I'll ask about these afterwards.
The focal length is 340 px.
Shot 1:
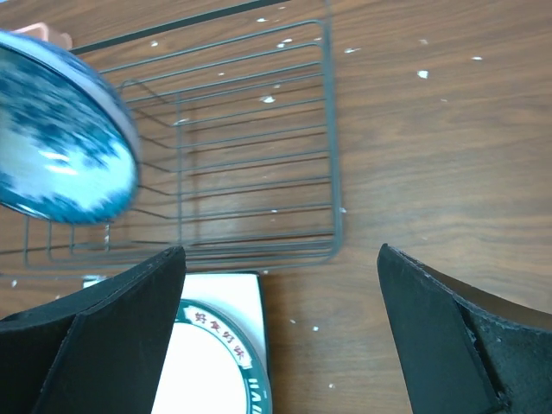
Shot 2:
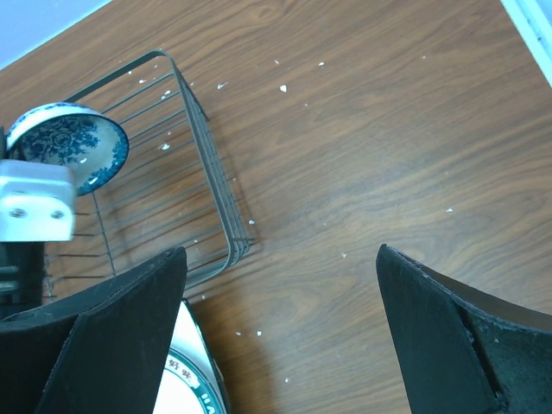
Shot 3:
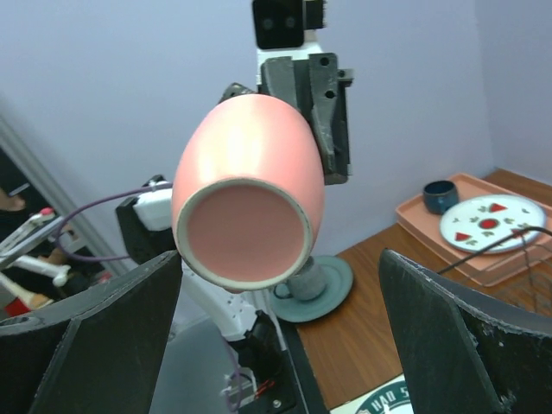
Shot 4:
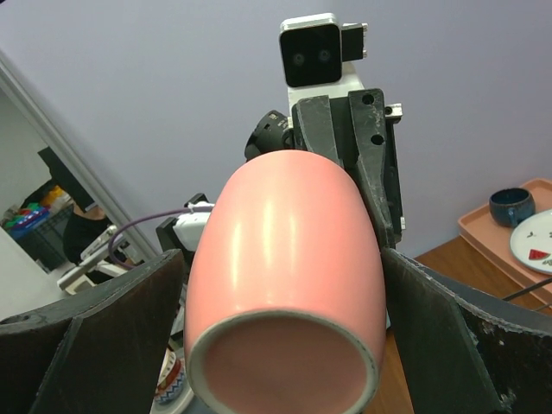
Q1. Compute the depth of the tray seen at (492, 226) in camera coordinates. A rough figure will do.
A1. 0.77m.

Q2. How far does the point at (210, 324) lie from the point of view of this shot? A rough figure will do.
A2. 0.09m.

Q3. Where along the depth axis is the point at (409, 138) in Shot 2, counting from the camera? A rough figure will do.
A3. 0.40m.

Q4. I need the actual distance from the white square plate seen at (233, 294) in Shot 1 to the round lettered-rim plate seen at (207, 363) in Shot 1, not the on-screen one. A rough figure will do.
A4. 0.08m.

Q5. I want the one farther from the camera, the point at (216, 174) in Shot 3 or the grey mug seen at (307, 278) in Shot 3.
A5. The grey mug seen at (307, 278) in Shot 3.

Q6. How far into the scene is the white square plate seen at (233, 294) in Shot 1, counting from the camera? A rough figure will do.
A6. 0.34m.

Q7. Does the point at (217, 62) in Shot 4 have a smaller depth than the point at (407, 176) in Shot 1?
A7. No.

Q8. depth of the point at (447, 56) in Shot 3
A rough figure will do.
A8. 0.81m.

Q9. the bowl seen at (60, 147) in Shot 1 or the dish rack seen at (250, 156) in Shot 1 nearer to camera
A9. The bowl.

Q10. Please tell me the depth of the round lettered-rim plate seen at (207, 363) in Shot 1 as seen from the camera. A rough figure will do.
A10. 0.34m.

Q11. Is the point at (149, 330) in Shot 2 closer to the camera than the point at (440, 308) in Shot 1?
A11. No.

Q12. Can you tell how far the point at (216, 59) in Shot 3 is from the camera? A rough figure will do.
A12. 0.70m.

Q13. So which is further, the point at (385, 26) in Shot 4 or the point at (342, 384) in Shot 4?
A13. The point at (385, 26) in Shot 4.

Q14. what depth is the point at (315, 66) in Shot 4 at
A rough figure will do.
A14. 0.24m.

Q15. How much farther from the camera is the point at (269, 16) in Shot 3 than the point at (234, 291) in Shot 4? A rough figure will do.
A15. 0.18m.

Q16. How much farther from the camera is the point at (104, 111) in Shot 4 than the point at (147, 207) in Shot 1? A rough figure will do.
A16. 0.25m.

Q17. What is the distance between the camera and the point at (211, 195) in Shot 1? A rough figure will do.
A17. 0.44m.

